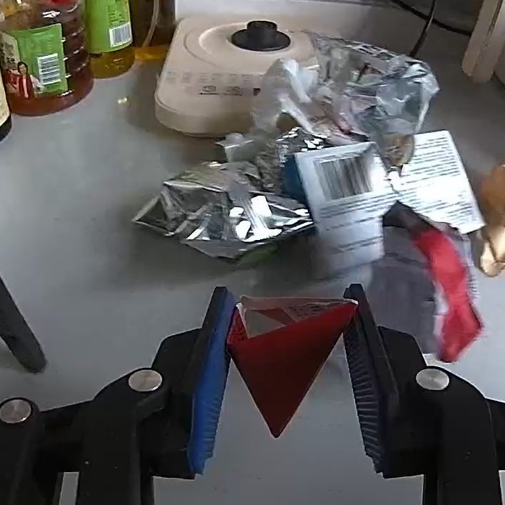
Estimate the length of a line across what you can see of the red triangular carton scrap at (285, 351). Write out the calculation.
True span: about 2.6 cm
Edge pixels: (232, 318), (319, 372)
Span in the image = sqrt((319 - 232)^2 + (372 - 318)^2) = 102 px
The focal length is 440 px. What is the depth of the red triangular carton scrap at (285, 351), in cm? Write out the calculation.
Distance = focal length * true span / span in the image = 440 * 2.6 / 102 = 11.2 cm
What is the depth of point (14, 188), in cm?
25.4
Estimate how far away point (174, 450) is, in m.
0.064
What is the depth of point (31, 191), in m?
0.254
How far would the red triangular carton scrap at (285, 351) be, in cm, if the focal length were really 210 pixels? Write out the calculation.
Distance = focal length * true span / span in the image = 210 * 2.6 / 102 = 5.4 cm
